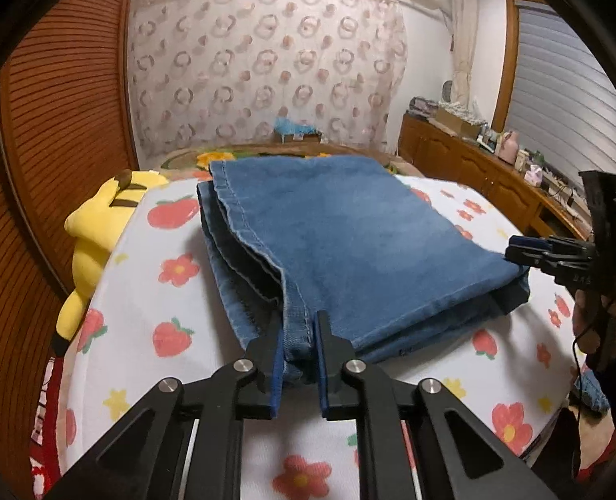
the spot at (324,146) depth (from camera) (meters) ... 1.35
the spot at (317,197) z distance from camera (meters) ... 0.25
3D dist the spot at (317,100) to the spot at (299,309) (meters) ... 1.96
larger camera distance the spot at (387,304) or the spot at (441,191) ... spot at (441,191)
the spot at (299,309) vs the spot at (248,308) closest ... spot at (299,309)
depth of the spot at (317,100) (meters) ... 1.68
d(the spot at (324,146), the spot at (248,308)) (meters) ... 1.35
